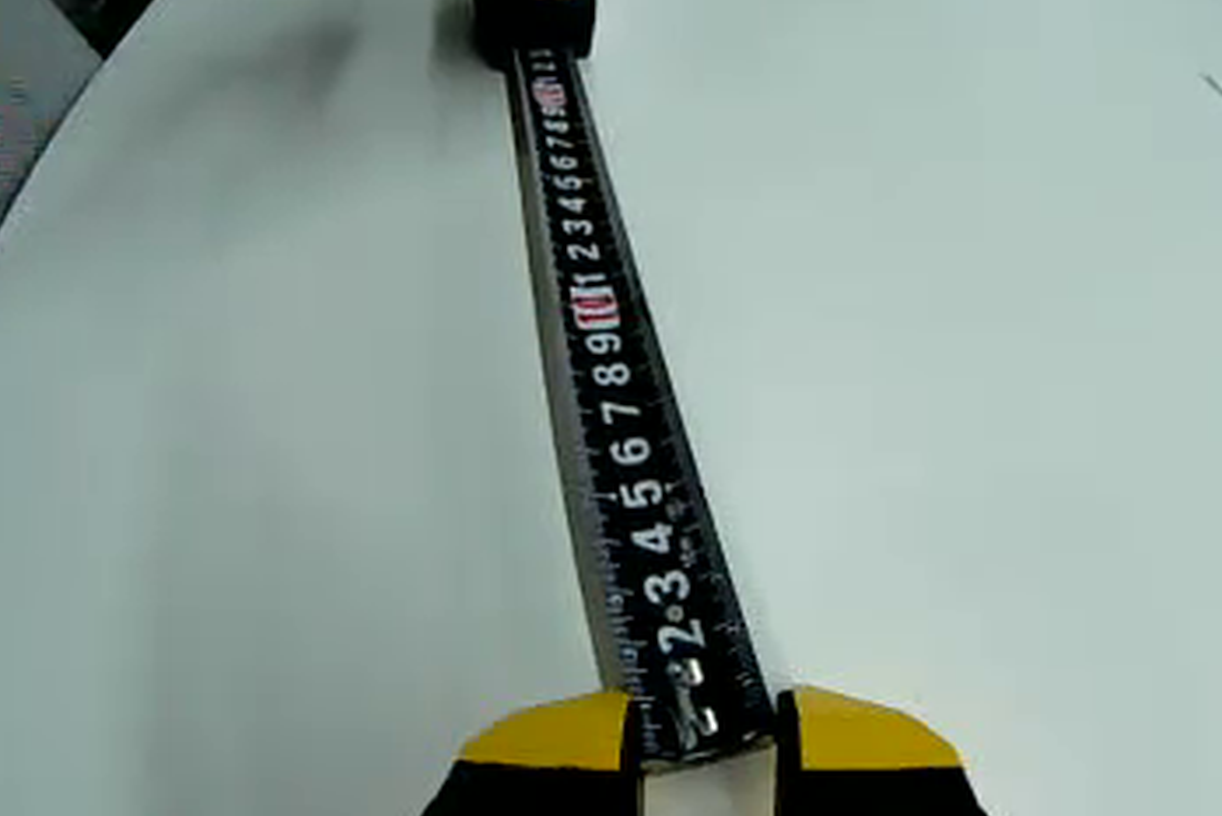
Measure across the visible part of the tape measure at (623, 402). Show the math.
Real size ~ 2.6 cm
Endpoints: (554, 424), (671, 388)
Size in pixels = sqrt((671 - 554)**2 + (424 - 388)**2) = 122 px
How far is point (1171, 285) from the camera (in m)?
0.206
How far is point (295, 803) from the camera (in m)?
0.104
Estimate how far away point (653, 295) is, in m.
0.189
